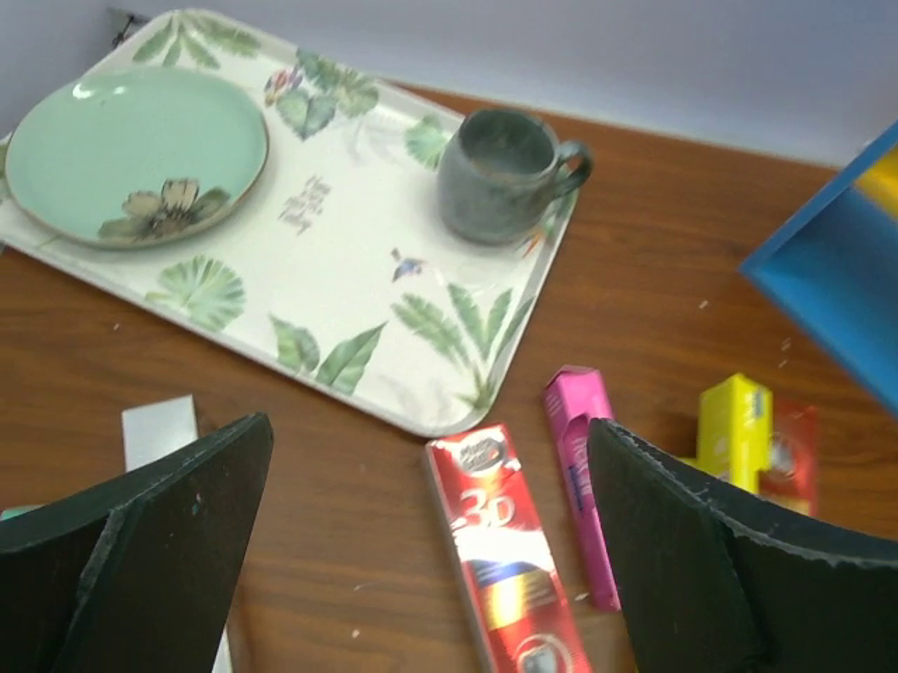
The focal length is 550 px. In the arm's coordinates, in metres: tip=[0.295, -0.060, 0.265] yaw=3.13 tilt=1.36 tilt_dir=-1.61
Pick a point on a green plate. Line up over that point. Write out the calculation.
Green plate: pixel (135, 157)
Spot straight below the gripper: (385, 559)
Offset right in the image ≈ -0.230 m
Offset up in the image ≈ 0.304 m
Image right, in the arm's axes = (cos(yaw), sin(yaw)) = (cos(3.13), sin(3.13)) = (-1.000, 0.012)
Image up, in the arm's axes = (-sin(yaw), cos(yaw)) = (-0.012, -1.000)
Move = offset right × image right + offset up × image up = -0.230 × (-1.000, 0.012) + 0.304 × (-0.012, -1.000) = (0.226, -0.307) m
New position = tip + move = (0.295, -0.060) + (0.226, -0.307) = (0.521, -0.367) m
Length of the move = √(0.226² + (-0.307)²) = 0.381 m
Lined up before the move (within 0.02 m)? 0.381 ≥ 0.02, so no
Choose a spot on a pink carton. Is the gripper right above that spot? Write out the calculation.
Pink carton: pixel (575, 393)
Spot straight below the gripper: (385, 559)
Offset right in the image ≈ 0.129 m
Offset up in the image ≈ 0.110 m
Image right, in the arm's axes = (cos(yaw), sin(yaw)) = (cos(3.13), sin(3.13)) = (-1.000, 0.012)
Image up, in the arm's axes = (-sin(yaw), cos(yaw)) = (-0.012, -1.000)
Move = offset right × image right + offset up × image up = 0.129 × (-1.000, 0.012) + 0.110 × (-0.012, -1.000) = (-0.130, -0.108) m
New position = tip + move = (0.295, -0.060) + (-0.130, -0.108) = (0.165, -0.168) m
Length of the move = √((-0.130)² + (-0.108)²) = 0.169 m
Lined up (within 0.02 m)? 0.169 ≥ 0.02, so no
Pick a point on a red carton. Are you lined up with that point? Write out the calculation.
Red carton: pixel (515, 596)
Spot straight below the gripper: (385, 559)
Offset right in the image ≈ 0.077 m
Offset up in the image ≈ -0.025 m
Image right, in the arm's axes = (cos(yaw), sin(yaw)) = (cos(3.13), sin(3.13)) = (-1.000, 0.012)
Image up, in the arm's axes = (-sin(yaw), cos(yaw)) = (-0.012, -1.000)
Move = offset right × image right + offset up × image up = 0.077 × (-1.000, 0.012) + (-0.025) × (-0.012, -1.000) = (-0.077, 0.026) m
New position = tip + move = (0.295, -0.060) + (-0.077, 0.026) = (0.218, -0.034) m
Length of the move = √((-0.077)² + 0.026²) = 0.081 m
Lined up (within 0.02 m)? 0.081 ≥ 0.02, so no
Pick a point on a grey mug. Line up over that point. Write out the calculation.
Grey mug: pixel (491, 174)
Spot straight below the gripper: (385, 559)
Offset right in the image ≈ 0.057 m
Offset up in the image ≈ 0.255 m
Image right, in the arm's axes = (cos(yaw), sin(yaw)) = (cos(3.13), sin(3.13)) = (-1.000, 0.012)
Image up, in the arm's axes = (-sin(yaw), cos(yaw)) = (-0.012, -1.000)
Move = offset right × image right + offset up × image up = 0.057 × (-1.000, 0.012) + 0.255 × (-0.012, -1.000) = (-0.060, -0.254) m
New position = tip + move = (0.295, -0.060) + (-0.060, -0.254) = (0.235, -0.314) m
Length of the move = √((-0.060)² + (-0.254)²) = 0.261 m
Lined up before the move (within 0.02 m)? 0.261 ≥ 0.02, so no
